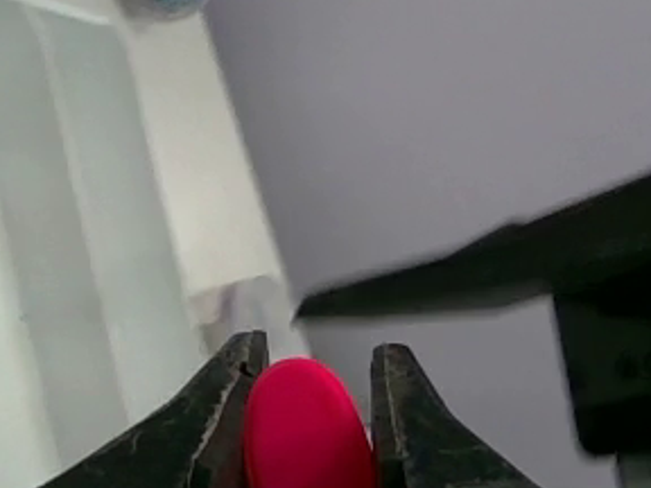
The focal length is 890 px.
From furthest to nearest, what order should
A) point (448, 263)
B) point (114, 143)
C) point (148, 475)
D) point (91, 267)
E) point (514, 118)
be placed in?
point (514, 118), point (114, 143), point (91, 267), point (448, 263), point (148, 475)

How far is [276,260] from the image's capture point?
0.651 metres

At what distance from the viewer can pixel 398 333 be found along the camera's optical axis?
0.724m

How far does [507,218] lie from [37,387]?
420 millimetres

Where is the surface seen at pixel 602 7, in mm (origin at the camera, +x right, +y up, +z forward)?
(196, 167, 624)

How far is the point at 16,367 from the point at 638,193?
0.258m

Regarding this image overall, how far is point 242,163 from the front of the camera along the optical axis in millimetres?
629

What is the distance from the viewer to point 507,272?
164mm

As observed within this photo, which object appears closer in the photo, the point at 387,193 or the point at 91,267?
the point at 91,267

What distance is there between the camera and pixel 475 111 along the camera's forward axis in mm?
660

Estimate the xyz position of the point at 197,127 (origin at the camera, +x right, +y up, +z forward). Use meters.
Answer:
(-0.081, 0.074, 0.568)

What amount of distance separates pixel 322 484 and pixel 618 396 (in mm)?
112

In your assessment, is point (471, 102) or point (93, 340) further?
point (471, 102)

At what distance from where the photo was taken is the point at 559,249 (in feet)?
0.538

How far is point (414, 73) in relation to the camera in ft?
2.166

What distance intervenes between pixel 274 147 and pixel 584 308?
0.504 meters

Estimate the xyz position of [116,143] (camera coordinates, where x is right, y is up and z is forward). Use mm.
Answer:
(-95, 46, 407)

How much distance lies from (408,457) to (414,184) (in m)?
0.598

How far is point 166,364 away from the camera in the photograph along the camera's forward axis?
0.408 metres

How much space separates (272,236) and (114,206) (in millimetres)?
308

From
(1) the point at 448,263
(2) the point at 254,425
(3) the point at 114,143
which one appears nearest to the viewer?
(2) the point at 254,425

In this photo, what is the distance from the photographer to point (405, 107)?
66.8 cm

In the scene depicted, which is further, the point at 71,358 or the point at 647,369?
the point at 71,358
